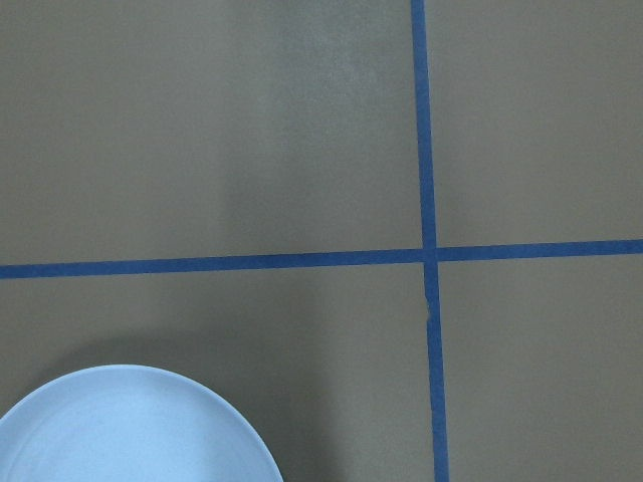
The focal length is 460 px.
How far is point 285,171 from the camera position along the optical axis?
1.109 ft

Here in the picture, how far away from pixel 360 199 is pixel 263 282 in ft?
0.301

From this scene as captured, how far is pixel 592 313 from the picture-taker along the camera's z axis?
0.323 meters

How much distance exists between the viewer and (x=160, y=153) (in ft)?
1.123

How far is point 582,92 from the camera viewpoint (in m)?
0.333

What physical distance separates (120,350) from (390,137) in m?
0.249

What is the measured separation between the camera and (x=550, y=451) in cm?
31.8

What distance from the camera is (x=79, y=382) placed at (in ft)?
1.035

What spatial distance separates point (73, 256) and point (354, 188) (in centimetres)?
21.1

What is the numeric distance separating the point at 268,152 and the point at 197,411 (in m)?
0.190

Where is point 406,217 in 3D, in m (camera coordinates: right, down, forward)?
(0.061, -0.016, 0.332)

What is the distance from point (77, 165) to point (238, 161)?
12.0cm

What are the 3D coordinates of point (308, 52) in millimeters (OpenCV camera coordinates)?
(-9, -138, 343)

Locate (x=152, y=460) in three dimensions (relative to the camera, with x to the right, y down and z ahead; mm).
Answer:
(-119, 156, 325)

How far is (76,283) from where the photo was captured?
33.8 cm

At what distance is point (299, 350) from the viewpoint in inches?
12.96

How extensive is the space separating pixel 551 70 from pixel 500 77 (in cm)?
3.6

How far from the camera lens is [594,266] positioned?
12.80 inches
